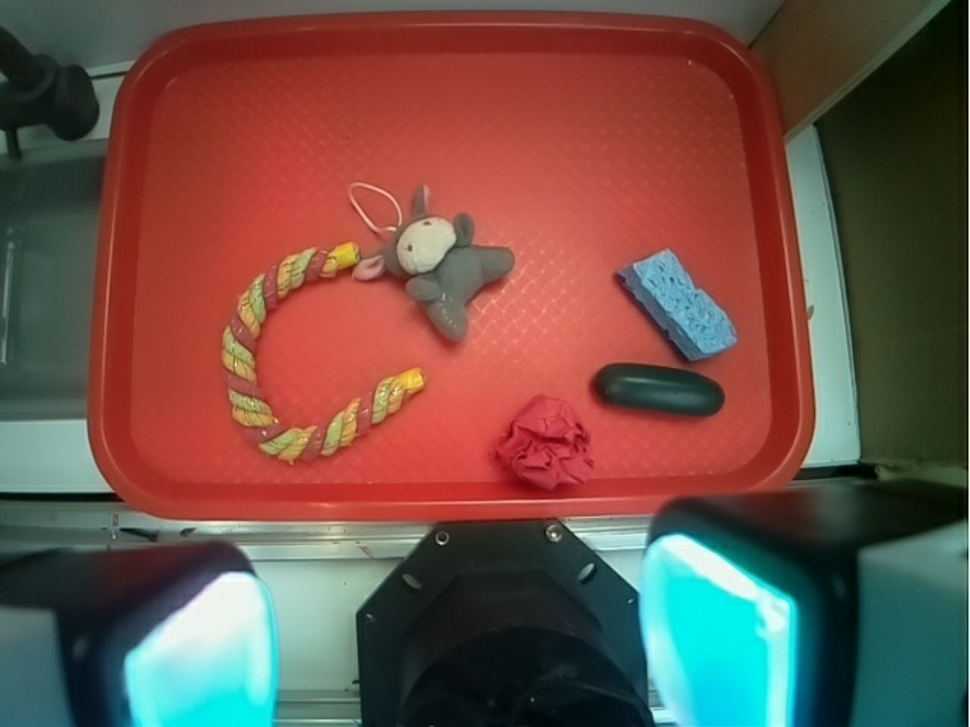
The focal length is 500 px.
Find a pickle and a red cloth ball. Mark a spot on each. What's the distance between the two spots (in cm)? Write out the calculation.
Pickle: at (657, 390), depth ≈ 28.0 cm
Red cloth ball: at (546, 446), depth ≈ 25.9 cm
Gap across the image ≈ 7.2 cm
Depth gap = 28.0 - 25.9 = 2.1 cm
Distance = √(gap across the image² + depth gap²) = √(7.2² + 2.1²) = 7.5 cm
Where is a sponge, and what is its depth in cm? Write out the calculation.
Location: (679, 302)
Opposite edges: (641, 260), (719, 353)
Size in the image = √((719 - 641)² + (353 - 260)²) = 121 px
Actual size ≈ 7.0 cm
Distance from the camera = focal length · actual size / size in the image = 500 · 7.0 / 121 = 28.9 cm
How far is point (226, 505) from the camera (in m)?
0.27
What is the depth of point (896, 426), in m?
0.28
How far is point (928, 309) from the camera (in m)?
0.26
